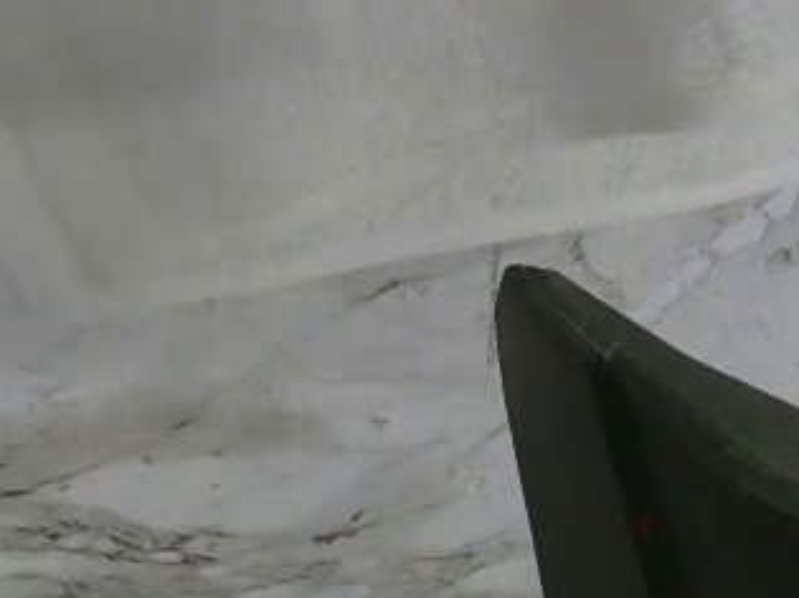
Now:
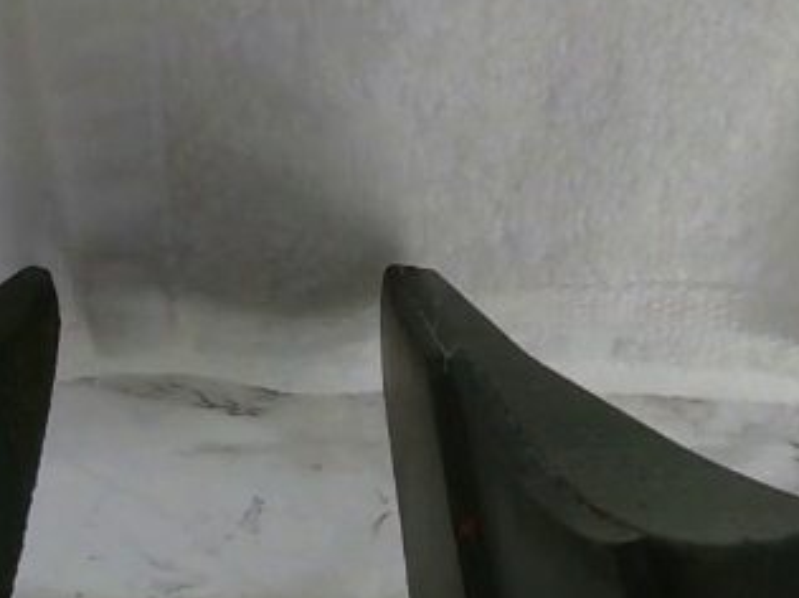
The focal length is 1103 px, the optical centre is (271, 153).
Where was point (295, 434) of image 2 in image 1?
[106, 210]
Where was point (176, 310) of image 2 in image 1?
out of view
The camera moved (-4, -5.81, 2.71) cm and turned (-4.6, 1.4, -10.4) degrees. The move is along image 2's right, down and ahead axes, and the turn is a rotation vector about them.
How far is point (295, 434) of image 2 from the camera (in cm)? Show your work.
Match in image 1: (106, 210)
Lens distortion: small
Without the rotation = (106, 210) rotated by (4.6, -1.4, 10.4) degrees = (79, 89)
Shift in y = 89 - 434 = -345 px
Pixels from centre = 89 - 153 = -64 px
Depth = (focal length * move down - pixels from centre * move ahead) / shift = (1103 * (-5.81) - (-64) * 2.71) / (-345) = (-6408.43 - (-173.44)) / (-345) = -6234.99 / (-345) = 18.1 cm
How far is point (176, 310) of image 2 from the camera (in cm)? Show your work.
Match in image 1: out of view, so can't triangulate
Estimated depth ≈ 16.3 cm
